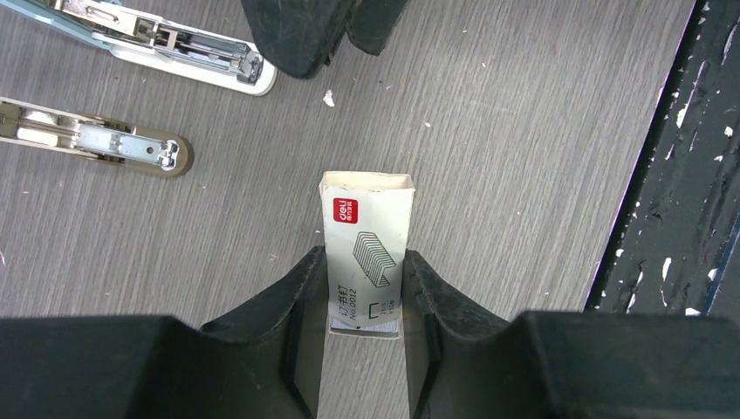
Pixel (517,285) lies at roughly 0.234 m from the camera.
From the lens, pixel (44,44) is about 0.240 m away.
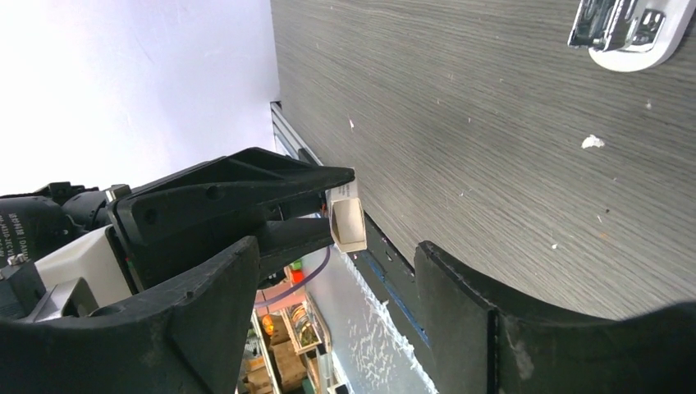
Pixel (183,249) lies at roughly 0.197 m from the camera.
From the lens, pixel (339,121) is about 0.449 m away.
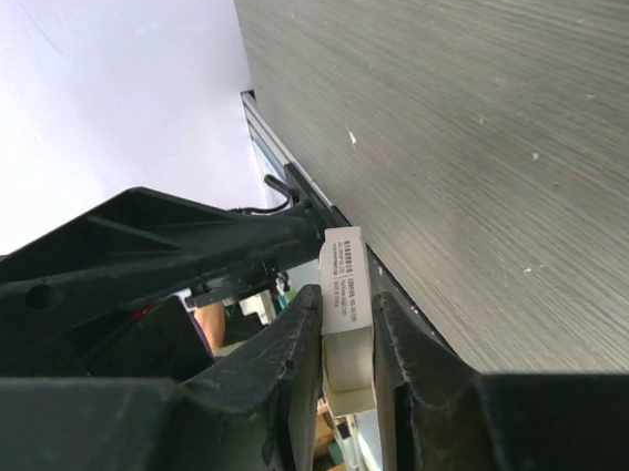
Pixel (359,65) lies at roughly 0.309 m from the camera.
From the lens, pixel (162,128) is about 0.724 m away.
